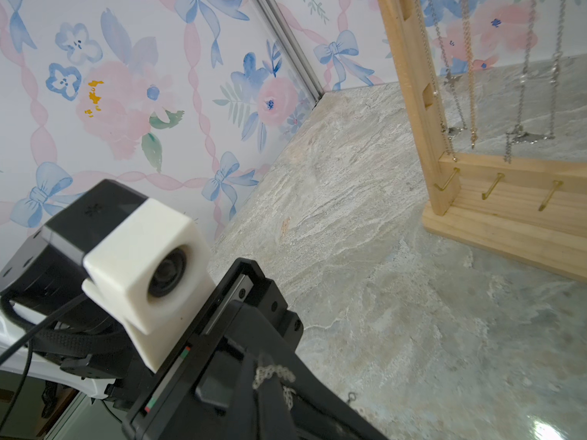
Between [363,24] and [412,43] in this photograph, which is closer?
[412,43]

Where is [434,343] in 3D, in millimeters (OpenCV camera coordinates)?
(157, 131, 319)

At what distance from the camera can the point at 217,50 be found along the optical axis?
2.097 ft

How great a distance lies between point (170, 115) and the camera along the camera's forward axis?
0.607 m

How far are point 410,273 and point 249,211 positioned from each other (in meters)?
0.422

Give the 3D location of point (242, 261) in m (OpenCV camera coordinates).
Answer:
(-0.034, 0.026, 0.167)

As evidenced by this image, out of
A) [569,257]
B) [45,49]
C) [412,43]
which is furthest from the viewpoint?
[45,49]

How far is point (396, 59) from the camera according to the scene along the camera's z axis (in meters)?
0.253

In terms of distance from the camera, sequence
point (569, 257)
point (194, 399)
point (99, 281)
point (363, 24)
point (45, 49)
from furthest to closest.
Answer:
1. point (363, 24)
2. point (45, 49)
3. point (569, 257)
4. point (194, 399)
5. point (99, 281)

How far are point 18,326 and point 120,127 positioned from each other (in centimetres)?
48.5

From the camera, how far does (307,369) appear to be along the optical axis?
11.9 centimetres

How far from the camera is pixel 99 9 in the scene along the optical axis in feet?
1.555

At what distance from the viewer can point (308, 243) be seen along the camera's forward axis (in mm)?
509

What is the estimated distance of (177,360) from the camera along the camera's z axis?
0.125 meters

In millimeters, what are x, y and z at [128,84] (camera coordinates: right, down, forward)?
(-368, -282, 535)

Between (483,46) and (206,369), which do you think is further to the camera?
(483,46)

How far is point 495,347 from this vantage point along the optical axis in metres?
0.291

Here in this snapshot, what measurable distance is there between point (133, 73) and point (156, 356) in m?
0.626

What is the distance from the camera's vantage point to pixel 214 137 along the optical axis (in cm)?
69.0

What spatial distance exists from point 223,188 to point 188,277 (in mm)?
671

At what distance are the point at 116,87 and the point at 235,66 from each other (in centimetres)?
30.1

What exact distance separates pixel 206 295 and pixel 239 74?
68.8 cm

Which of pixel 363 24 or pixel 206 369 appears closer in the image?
pixel 206 369
